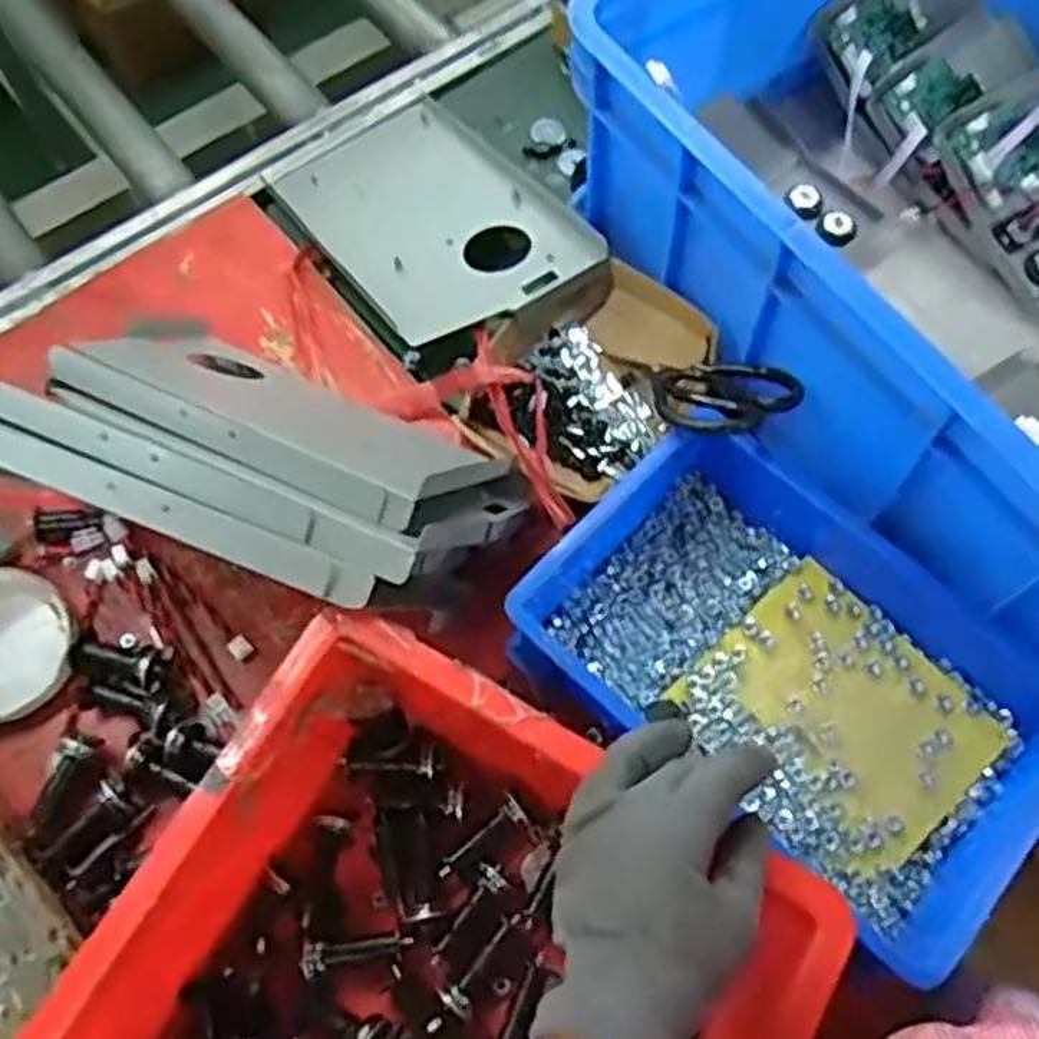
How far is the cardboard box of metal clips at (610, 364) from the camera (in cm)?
69.1
